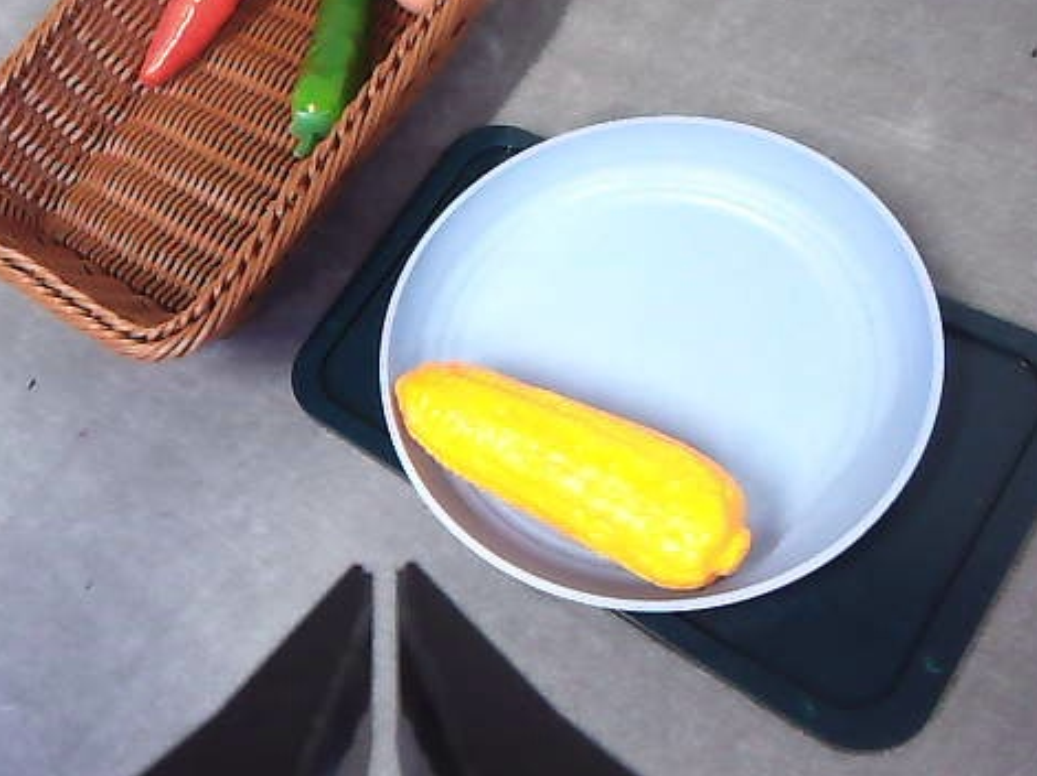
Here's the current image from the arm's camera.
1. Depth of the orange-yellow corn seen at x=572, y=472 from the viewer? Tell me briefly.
The distance from the camera to the orange-yellow corn seen at x=572, y=472 is 335 mm.
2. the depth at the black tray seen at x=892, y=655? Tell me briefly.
The z-distance from the camera to the black tray seen at x=892, y=655 is 326 mm.
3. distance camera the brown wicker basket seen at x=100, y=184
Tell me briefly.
The brown wicker basket seen at x=100, y=184 lies at roughly 504 mm from the camera.
